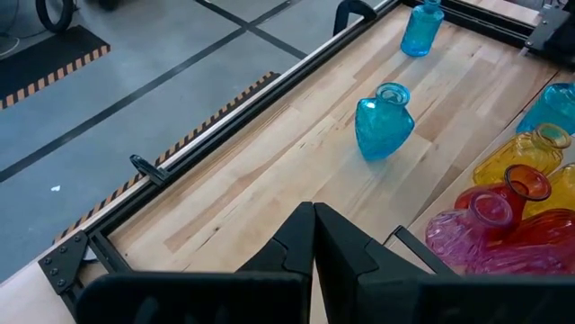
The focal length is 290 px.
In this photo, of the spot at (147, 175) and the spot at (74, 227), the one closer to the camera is the spot at (147, 175).
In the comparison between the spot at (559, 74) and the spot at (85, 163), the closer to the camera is the spot at (559, 74).
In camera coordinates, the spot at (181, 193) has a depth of 18.0 inches.
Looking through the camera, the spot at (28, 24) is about 86.5 inches away.
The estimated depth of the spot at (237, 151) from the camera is 19.8 inches.
